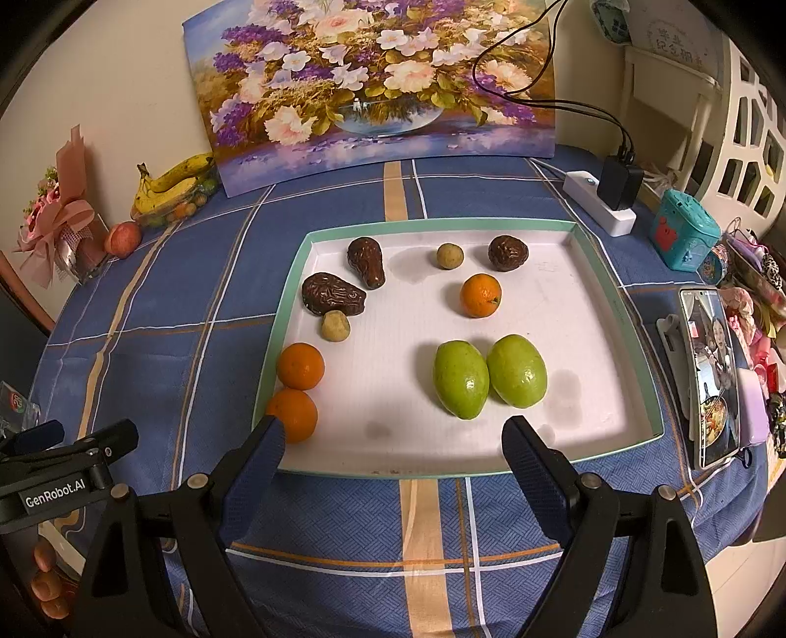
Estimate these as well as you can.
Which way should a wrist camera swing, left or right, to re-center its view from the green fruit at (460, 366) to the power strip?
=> right
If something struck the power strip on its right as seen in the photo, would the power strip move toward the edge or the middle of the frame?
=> the middle
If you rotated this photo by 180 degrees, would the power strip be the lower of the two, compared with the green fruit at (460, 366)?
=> yes
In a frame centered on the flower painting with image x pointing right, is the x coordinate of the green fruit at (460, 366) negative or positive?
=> positive
